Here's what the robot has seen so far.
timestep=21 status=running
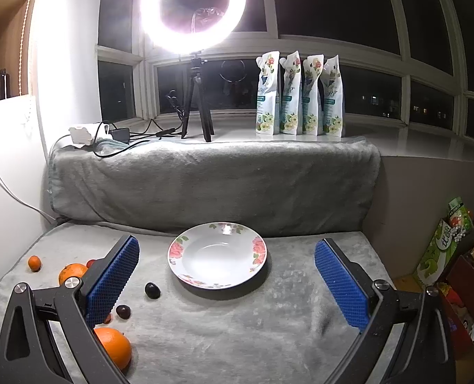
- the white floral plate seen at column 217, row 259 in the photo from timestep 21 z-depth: 15.5 inches
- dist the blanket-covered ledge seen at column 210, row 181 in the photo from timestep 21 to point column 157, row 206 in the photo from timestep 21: 5.2 inches
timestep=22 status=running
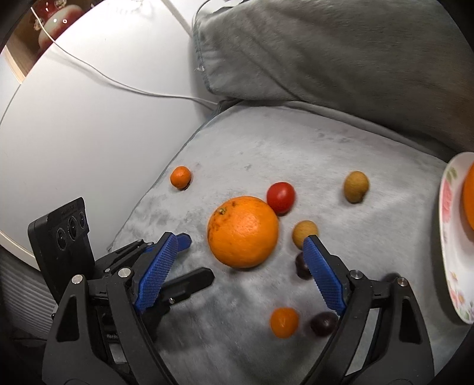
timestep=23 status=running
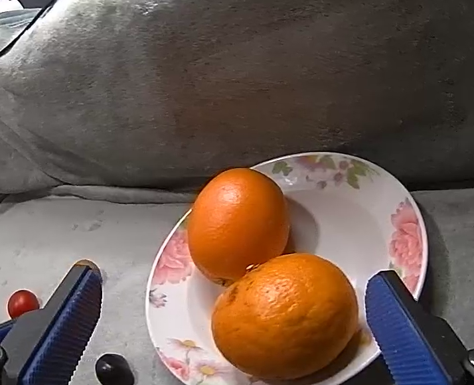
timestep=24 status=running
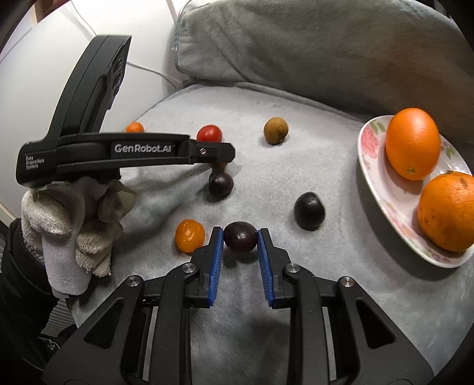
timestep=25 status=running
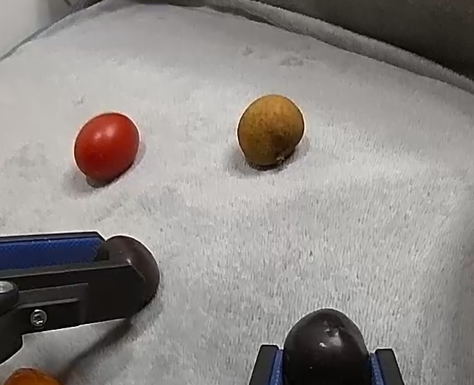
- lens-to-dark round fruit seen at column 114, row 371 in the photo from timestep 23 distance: 9.7 inches
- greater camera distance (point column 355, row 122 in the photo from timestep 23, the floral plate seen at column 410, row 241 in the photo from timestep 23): Point column 355, row 122 in the photo from timestep 23
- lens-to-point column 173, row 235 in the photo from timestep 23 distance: 11.7 inches
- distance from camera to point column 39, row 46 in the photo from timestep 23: 11.7 inches
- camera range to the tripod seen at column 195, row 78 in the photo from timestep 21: 17.6 inches
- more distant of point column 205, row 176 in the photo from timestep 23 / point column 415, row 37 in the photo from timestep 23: Point column 205, row 176 in the photo from timestep 23
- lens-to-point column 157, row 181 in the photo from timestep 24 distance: 8.1 inches
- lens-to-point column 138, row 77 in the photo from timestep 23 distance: 10.8 inches
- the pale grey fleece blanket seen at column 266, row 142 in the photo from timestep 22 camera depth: 10.3 inches
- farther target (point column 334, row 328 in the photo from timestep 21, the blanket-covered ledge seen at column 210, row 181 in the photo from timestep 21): The blanket-covered ledge seen at column 210, row 181 in the photo from timestep 21
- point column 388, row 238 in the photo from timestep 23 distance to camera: 9.1 inches
